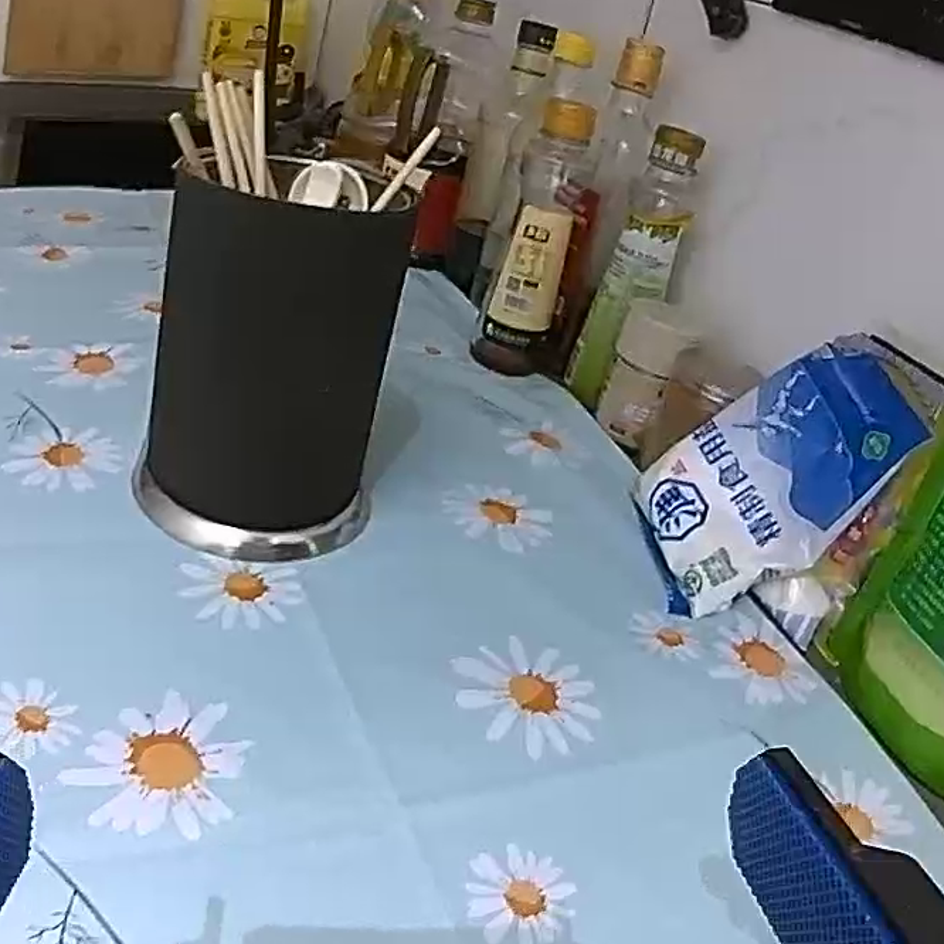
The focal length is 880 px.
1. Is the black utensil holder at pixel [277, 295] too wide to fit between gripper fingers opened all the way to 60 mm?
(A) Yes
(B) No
A
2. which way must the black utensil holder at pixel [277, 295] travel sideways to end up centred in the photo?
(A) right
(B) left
A
